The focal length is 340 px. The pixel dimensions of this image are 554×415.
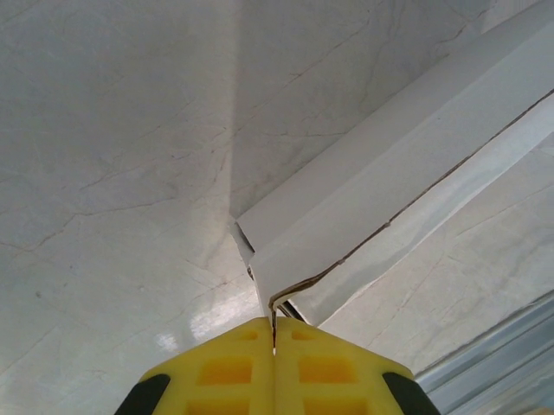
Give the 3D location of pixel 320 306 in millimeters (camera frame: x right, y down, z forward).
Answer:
(11, 22, 77)

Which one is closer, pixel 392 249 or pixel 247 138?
pixel 392 249

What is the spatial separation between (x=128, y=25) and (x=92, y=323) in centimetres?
18.6

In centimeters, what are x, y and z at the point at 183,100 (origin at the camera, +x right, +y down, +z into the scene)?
(-5.5, -6.7, 21.0)

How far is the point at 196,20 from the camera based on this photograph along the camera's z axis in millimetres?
205

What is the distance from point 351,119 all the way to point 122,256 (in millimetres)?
177

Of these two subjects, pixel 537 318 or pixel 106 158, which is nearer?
pixel 106 158

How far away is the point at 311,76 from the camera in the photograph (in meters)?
0.225

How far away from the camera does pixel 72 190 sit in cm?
20.4

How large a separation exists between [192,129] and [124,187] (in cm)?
5.6

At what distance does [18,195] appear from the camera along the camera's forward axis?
0.198 meters

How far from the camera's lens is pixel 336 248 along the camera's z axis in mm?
82

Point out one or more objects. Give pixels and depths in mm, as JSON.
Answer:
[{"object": "box", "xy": [389, 181], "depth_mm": 94}]

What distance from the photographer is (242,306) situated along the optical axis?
237 mm

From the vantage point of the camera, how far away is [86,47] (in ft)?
0.639

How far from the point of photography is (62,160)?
20.0 centimetres

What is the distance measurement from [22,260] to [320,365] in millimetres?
208
